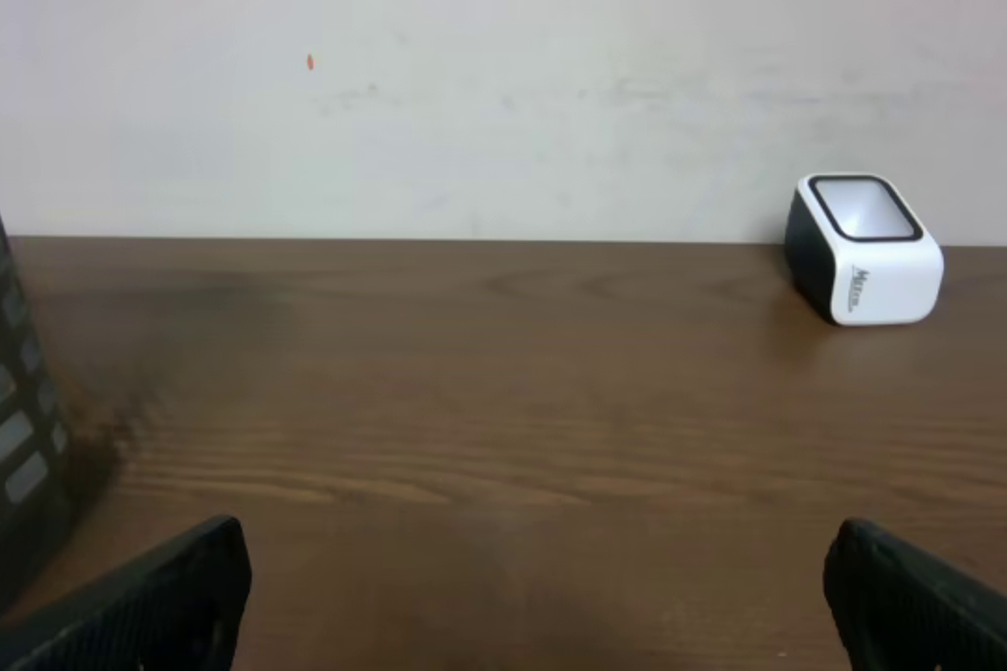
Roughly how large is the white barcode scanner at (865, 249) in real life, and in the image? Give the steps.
Actual size: about 11.7 cm
Edge pixels: (786, 249), (940, 249)
Size in pixels = 940 - 786 = 154 px
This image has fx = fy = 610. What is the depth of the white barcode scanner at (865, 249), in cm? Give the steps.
Distance = focal length * actual size / size in pixels = 610 * 11.7 / 154 = 46.3 cm
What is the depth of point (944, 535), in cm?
30.4
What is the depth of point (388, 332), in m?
0.468
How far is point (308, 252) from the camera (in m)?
0.596
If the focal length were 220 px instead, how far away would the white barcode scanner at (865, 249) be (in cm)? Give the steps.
Distance = focal length * actual size / size in pixels = 220 * 11.7 / 154 = 16.7 cm
